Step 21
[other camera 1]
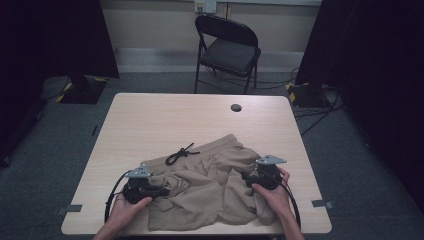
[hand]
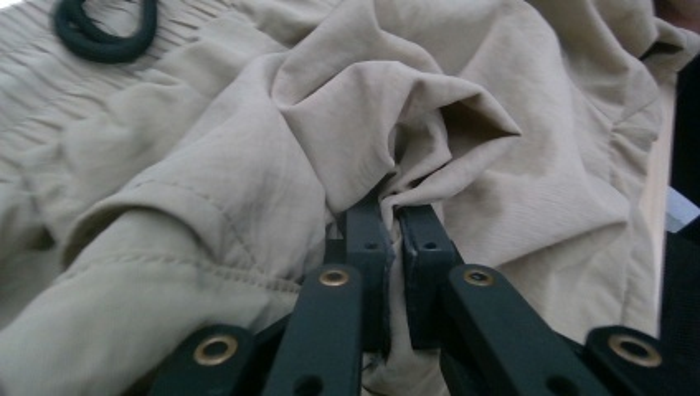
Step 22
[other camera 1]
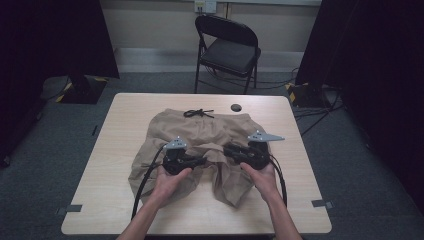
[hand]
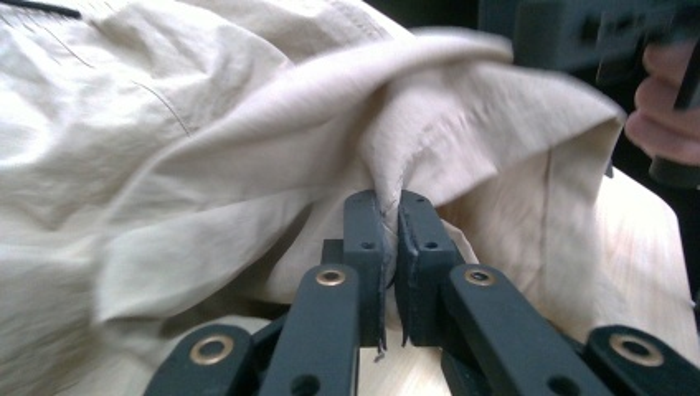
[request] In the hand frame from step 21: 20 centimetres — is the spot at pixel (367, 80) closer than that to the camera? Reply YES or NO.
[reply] YES
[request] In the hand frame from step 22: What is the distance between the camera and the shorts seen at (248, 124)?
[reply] About 11.5 centimetres from the camera.
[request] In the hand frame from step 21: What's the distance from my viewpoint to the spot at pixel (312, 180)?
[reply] It's about 9.4 centimetres away.
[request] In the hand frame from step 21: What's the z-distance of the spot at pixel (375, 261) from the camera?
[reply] Estimated at 7.7 centimetres.
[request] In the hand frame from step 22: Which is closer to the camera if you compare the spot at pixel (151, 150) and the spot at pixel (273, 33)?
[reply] The spot at pixel (151, 150) is closer.
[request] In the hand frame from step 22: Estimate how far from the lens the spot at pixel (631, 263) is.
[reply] It's about 28.5 centimetres away.
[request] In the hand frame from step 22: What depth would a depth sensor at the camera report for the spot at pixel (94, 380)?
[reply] About 9.4 centimetres.
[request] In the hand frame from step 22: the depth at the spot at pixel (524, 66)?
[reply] 11.3 centimetres, roughly.
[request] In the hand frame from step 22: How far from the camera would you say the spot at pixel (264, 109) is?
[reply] Its depth is about 11.3 centimetres.
